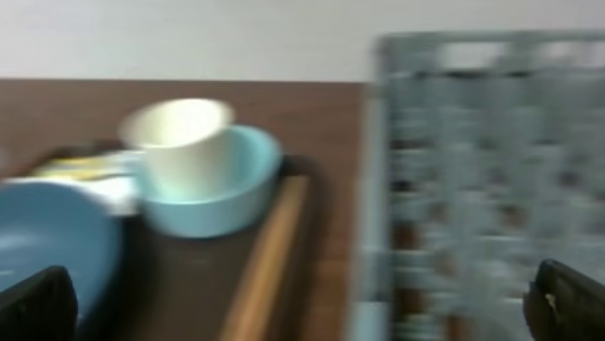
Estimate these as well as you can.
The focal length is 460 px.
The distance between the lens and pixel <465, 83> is 48 centimetres.
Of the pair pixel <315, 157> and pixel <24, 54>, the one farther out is pixel <24, 54>.
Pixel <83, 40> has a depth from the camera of 65 centimetres.
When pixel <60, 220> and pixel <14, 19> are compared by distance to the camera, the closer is pixel <60, 220>.
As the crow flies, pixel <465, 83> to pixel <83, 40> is 53 centimetres.
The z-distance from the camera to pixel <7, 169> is 47 centimetres.
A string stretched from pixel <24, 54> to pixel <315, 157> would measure 51 centimetres.
